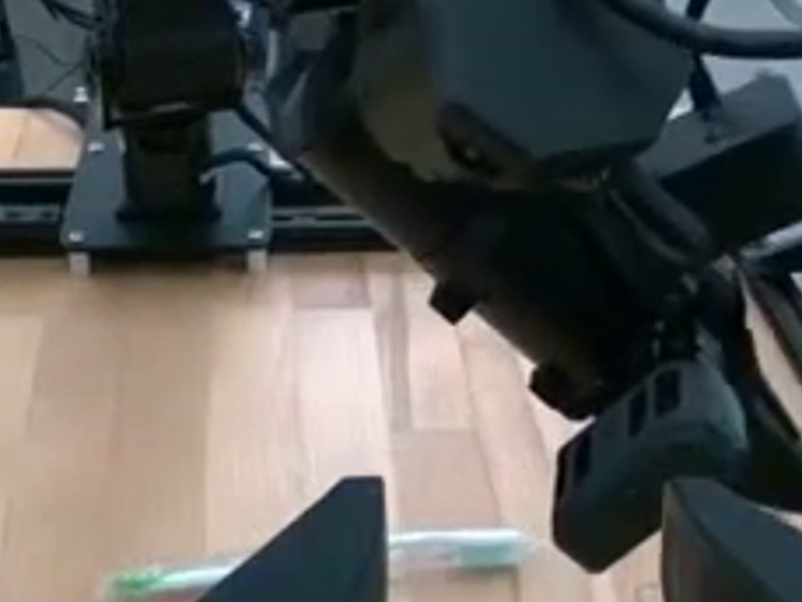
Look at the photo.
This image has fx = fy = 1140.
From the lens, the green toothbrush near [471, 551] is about 534 millimeters away.
